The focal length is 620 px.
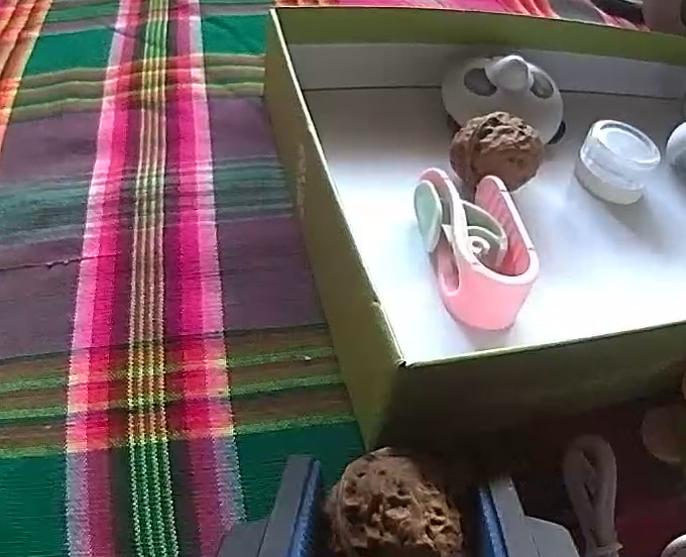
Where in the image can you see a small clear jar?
[617,158]

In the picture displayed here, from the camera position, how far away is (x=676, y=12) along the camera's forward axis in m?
0.290

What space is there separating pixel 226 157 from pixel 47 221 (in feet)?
0.195

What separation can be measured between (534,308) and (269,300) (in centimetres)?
7.1

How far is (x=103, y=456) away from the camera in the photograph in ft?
0.411

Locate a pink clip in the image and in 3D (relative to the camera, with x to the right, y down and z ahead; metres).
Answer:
[481, 259], at (0.036, -0.005, 0.158)

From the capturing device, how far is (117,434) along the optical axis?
12.9cm

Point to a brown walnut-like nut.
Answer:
(496, 145)

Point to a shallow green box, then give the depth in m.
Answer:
[597,380], 0.127 m

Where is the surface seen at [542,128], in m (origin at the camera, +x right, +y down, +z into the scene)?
(0.069, -0.054, 0.207)

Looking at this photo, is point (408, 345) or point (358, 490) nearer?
point (358, 490)

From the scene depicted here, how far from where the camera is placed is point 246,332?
15.1 centimetres

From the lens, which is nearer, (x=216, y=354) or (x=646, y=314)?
(x=216, y=354)

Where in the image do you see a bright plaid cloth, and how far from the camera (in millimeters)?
(12, 254), 160 millimeters

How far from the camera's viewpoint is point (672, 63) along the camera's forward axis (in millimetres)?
245

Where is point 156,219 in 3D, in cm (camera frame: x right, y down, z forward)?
(-5.4, -1.7, 17.3)

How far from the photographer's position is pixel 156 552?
11.3 centimetres

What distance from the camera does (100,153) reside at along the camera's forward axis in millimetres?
191

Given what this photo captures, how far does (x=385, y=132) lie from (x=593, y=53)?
0.104 metres

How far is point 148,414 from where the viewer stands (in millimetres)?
134

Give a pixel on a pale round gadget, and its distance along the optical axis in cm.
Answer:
(503, 88), 20.5 cm

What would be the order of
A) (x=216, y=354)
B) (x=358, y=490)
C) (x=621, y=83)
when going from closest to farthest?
(x=358, y=490) → (x=216, y=354) → (x=621, y=83)

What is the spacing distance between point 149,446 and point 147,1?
0.226 meters
